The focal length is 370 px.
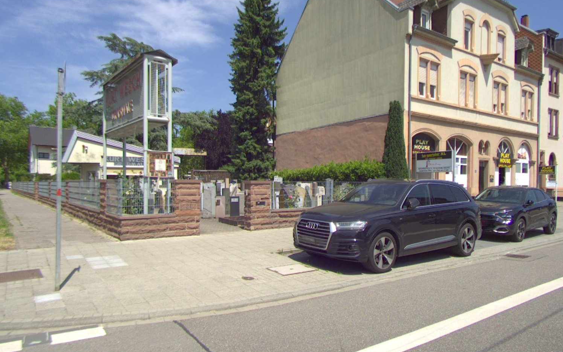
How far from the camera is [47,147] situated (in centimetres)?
6269

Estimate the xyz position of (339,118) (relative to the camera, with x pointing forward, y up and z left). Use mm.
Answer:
(24224, 3534, -3689)

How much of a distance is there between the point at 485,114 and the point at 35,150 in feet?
216

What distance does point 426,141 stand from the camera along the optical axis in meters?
21.5

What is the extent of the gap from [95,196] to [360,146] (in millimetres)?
15775

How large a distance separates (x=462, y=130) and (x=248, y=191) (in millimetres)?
17192

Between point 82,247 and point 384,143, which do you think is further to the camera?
point 384,143

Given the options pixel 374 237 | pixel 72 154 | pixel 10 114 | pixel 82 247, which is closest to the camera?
pixel 374 237

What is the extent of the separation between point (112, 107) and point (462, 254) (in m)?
10.8

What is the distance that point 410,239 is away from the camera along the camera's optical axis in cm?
719

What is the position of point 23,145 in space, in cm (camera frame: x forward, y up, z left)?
(7140, 573, 4989)

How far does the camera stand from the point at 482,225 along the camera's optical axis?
29.7 feet

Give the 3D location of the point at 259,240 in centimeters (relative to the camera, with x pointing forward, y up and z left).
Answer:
(927, -155, 54)

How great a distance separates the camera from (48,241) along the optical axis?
27.4ft

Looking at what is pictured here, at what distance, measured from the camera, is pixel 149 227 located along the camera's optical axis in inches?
352

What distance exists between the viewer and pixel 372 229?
662 cm

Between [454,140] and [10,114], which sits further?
[10,114]

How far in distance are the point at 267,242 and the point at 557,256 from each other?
259 inches

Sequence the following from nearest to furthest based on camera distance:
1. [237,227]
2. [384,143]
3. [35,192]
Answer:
[237,227] < [384,143] < [35,192]

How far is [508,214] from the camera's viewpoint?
10776mm

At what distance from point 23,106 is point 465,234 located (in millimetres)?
89781

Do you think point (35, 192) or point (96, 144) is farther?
point (35, 192)

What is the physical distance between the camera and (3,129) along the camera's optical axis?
69.8 m
